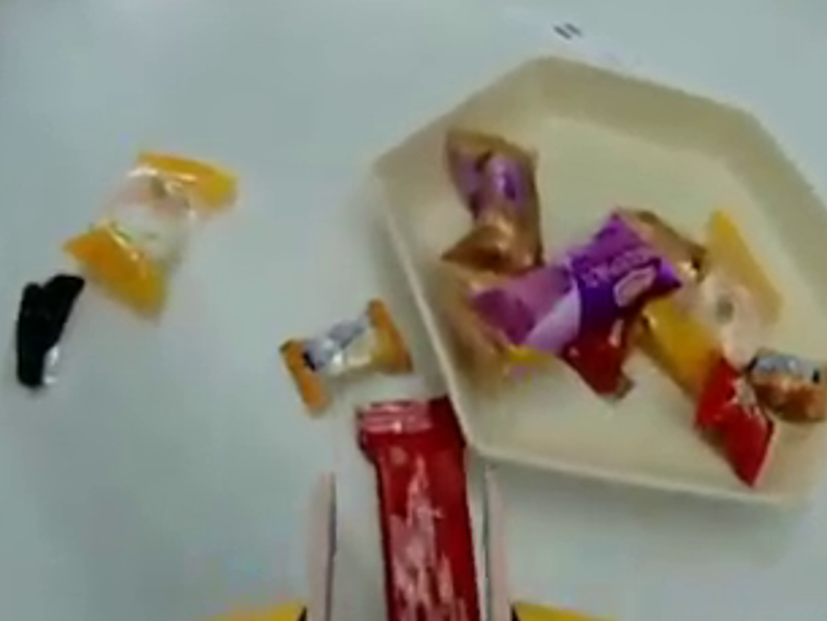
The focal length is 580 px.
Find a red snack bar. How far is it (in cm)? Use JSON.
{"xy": [410, 437], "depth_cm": 17.8}
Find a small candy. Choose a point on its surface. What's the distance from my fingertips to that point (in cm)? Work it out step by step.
Where the fingertips would meet: pixel (458, 576), depth ≈ 12.8 cm
Small candy: pixel (356, 348), depth ≈ 19.7 cm
Ahead = object depth − fingertip depth = 19.7 − 12.8 = 6.9 cm
Right of the fingertips ≈ -3.0 cm
Down from the fingertips ≈ -5.3 cm
Total distance = √(ahead² + right² + down²) = √(6.9² + (-3.0)² + (-5.3)²) = 9.2 cm
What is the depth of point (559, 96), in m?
0.251
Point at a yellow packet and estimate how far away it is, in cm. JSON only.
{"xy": [134, 242], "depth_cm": 20.6}
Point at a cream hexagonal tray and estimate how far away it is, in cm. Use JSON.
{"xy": [622, 139], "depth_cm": 25.6}
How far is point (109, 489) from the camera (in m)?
0.177
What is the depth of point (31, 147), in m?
0.264
